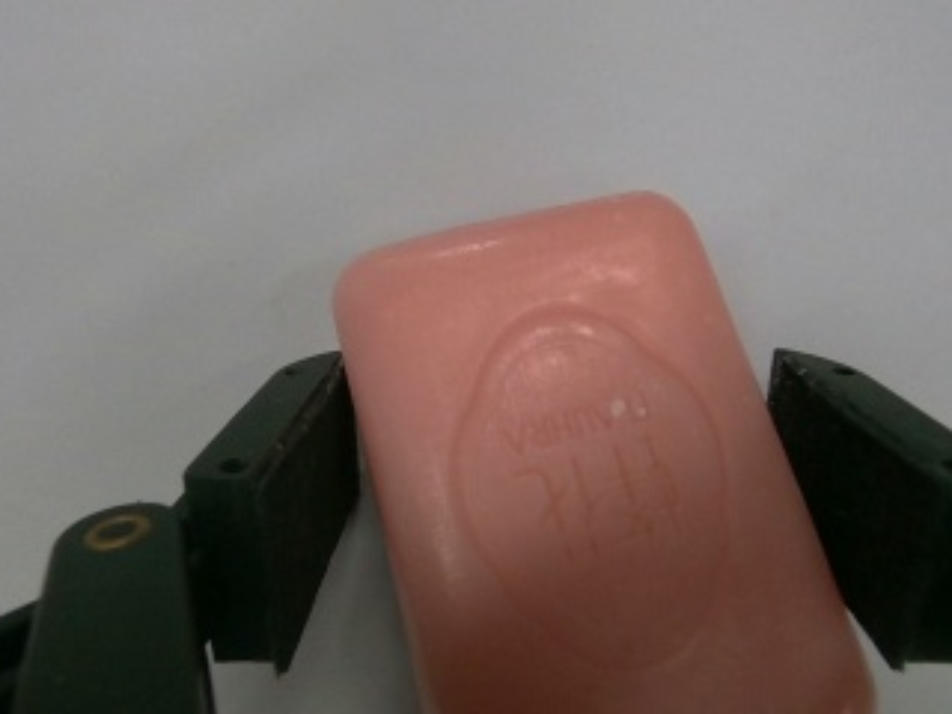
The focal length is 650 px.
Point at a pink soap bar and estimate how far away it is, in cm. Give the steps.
Location: (590, 459)
Edge pixels: (387, 538), (777, 443)
Span in pixels = √((777 - 387)² + (538 - 443)²) = 401 px
Real span ≈ 5.1 cm
Depth = focal length × real span / span in pixels = 650 × 5.1 / 401 = 8.3 cm
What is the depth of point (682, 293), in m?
0.09
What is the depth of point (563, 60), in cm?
12.9
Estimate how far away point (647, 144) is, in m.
0.12
